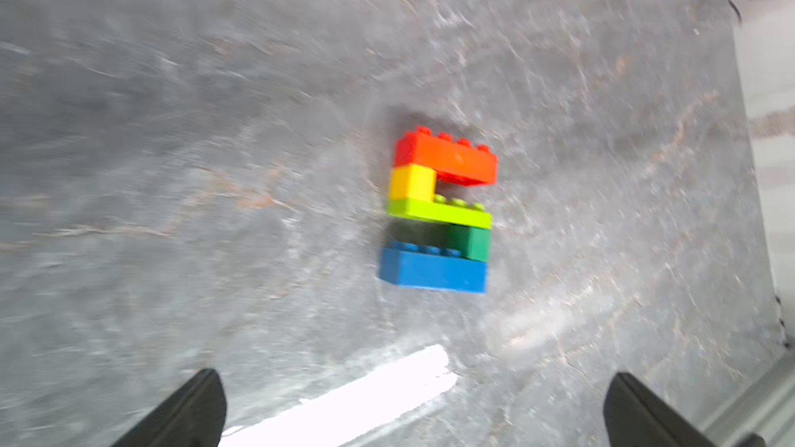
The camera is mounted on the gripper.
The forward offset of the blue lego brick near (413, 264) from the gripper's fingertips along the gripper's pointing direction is 0.123 m.
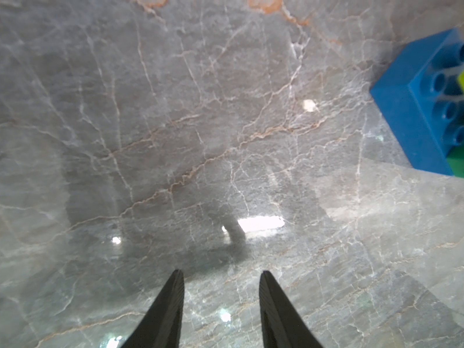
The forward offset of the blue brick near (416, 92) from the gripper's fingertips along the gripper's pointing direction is 0.033 m.
